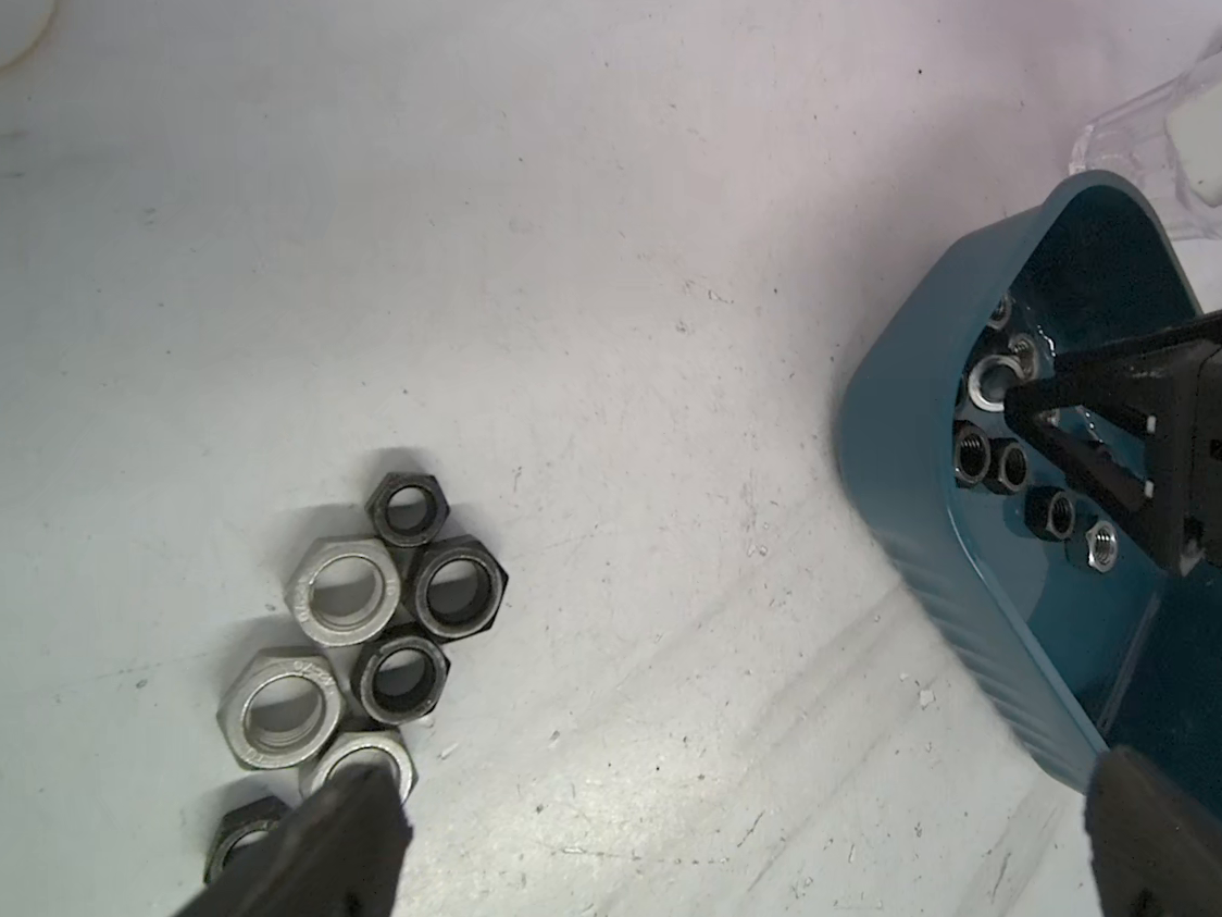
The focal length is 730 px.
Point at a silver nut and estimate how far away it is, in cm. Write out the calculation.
Location: (269, 747)
Edges: (240, 675), (323, 745)
Apparent span = sqrt((323 - 240)^2 + (745 - 675)^2) = 109 px
Actual span ≈ 2.5 cm
Distance from the camera = focal length * actual span / apparent span = 730 * 2.5 / 109 = 16.7 cm
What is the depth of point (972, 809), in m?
0.31
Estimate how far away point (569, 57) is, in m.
0.23
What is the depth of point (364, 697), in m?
0.18
